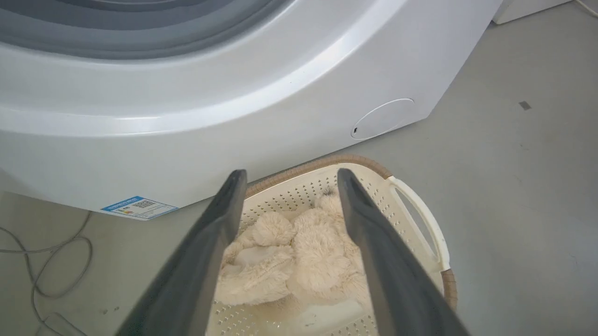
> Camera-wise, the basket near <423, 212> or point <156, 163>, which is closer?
the basket near <423, 212>
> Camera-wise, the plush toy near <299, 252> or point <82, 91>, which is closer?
point <82, 91>
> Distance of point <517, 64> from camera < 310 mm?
nope
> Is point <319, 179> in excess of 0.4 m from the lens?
nope
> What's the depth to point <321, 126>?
34.3 cm
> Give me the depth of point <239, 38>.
20.8 cm
